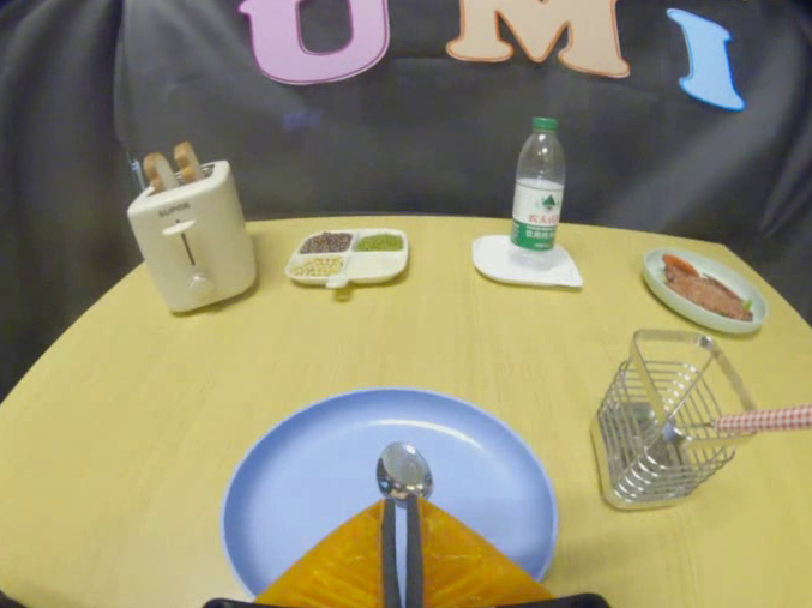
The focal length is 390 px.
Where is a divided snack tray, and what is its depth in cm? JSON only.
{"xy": [346, 266], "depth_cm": 47.6}
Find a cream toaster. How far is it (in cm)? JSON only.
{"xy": [186, 210], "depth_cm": 35.2}
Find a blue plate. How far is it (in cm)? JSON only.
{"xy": [304, 480], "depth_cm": 24.7}
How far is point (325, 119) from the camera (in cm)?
59.6
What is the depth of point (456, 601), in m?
0.075
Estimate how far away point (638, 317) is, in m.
0.412
